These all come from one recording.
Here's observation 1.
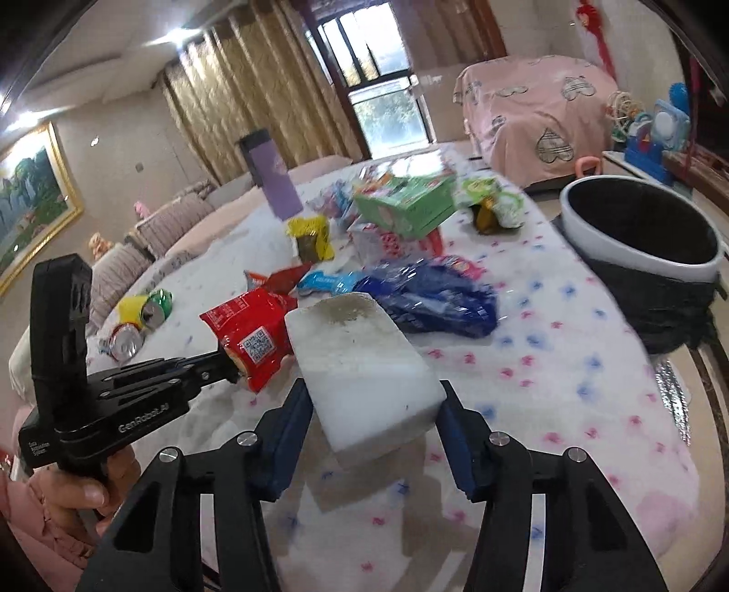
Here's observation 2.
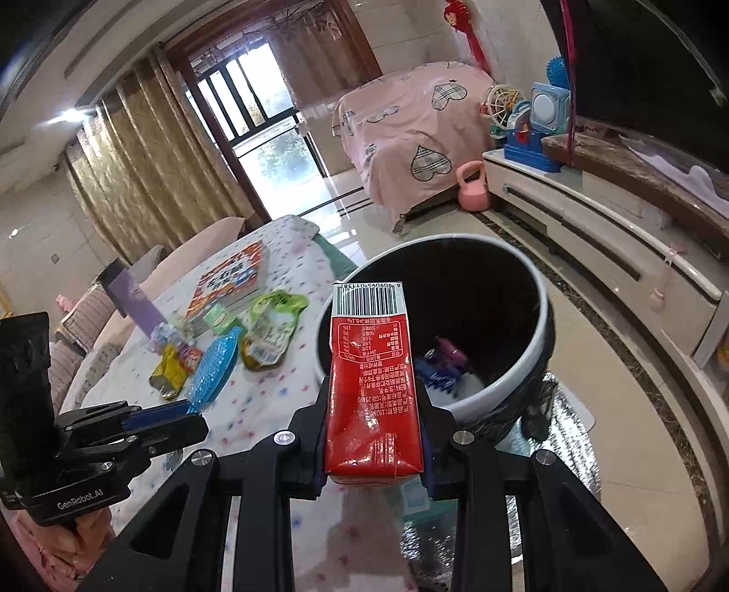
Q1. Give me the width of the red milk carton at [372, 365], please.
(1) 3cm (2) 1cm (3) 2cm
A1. (1) 3cm

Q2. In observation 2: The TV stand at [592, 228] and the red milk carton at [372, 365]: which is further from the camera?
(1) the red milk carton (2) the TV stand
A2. (2) the TV stand

